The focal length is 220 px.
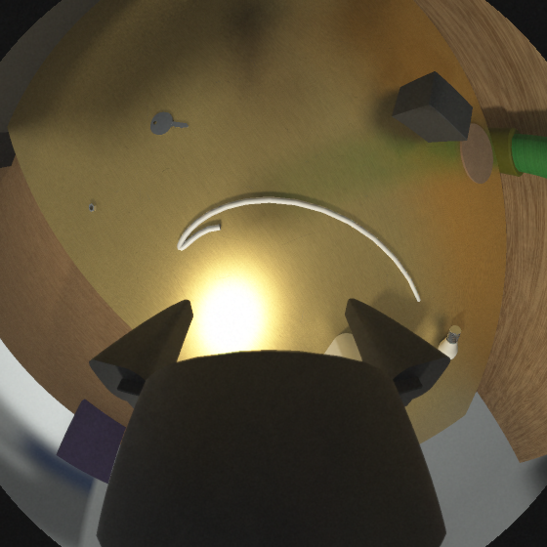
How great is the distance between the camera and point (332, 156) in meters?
0.191

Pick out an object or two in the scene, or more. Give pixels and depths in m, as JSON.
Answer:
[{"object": "bulb", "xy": [450, 342], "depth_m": 0.293}, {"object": "key", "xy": [164, 123], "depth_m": 0.161}, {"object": "block", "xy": [434, 109], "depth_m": 0.112}, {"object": "coaster", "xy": [477, 154], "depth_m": 0.175}]

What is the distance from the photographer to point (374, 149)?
0.187 m

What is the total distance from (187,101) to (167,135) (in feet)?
0.136

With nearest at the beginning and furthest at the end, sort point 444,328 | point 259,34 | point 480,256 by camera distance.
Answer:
point 259,34, point 480,256, point 444,328

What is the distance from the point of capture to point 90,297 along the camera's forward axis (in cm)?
100.2

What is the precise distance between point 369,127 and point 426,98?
7.3 centimetres

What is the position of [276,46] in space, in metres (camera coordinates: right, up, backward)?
(0.004, 0.233, -0.132)

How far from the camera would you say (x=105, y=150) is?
16.5cm

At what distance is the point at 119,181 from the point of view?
0.604 ft

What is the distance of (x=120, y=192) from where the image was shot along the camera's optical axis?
0.623ft

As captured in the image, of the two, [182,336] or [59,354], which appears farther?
[59,354]

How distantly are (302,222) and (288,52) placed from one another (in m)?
0.193

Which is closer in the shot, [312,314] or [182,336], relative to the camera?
[182,336]

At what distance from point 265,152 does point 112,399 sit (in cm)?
256.4

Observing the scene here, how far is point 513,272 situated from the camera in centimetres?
34.7

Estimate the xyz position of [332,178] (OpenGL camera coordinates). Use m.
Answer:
(0.061, 0.098, -0.201)

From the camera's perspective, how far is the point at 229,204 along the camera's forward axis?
20.2 centimetres
